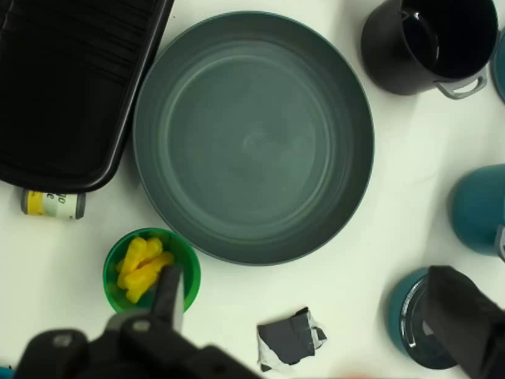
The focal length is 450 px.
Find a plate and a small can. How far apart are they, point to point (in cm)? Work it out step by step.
Plate: at (250, 141), depth ≈ 47.6 cm
Small can: at (54, 203), depth ≈ 40.6 cm
Gap in the image plane ≈ 19.5 cm
Depth gap = 47.6 - 40.6 = 7.0 cm
Distance = √(gap in the image plane² + depth gap²) = √(19.5² + 7.0²) = 20.7 cm
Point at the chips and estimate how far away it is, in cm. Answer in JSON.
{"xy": [136, 264], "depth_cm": 39.0}
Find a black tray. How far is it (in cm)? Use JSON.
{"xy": [35, 98], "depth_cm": 42.1}
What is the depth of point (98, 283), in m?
0.44
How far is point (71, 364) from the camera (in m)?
0.10
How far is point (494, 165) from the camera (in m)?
0.53
